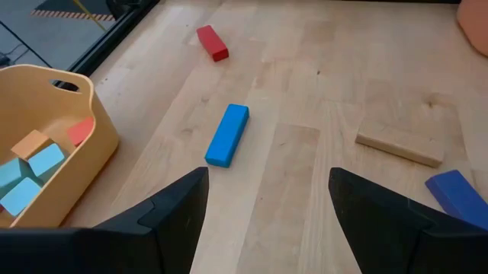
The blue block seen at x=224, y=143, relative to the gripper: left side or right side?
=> I'd say left.
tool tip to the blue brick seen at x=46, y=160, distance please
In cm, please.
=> 25.3 cm.
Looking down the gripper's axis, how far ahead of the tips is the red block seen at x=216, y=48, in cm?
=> Looks like 28.6 cm.
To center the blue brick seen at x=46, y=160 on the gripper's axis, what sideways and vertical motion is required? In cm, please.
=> The alignment correction needed for the blue brick seen at x=46, y=160 in the end effector's frame is 21.3 cm to the left and 4.9 cm down.
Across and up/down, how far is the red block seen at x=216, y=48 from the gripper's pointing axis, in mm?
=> To line the gripper up with the red block seen at x=216, y=48 in its own frame, it should move 55 mm to the left and 58 mm up.
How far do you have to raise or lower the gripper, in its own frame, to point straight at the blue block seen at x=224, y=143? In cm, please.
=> The up/down offset of the blue block seen at x=224, y=143 from the tool axis, in the gripper's frame, is 3.7 cm down.
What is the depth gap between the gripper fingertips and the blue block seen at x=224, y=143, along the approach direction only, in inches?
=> Something like 5.7 in.
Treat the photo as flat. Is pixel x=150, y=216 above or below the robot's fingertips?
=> In the photo, pixel x=150, y=216 is below the robot's fingertips.
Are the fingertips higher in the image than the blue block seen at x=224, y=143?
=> No.
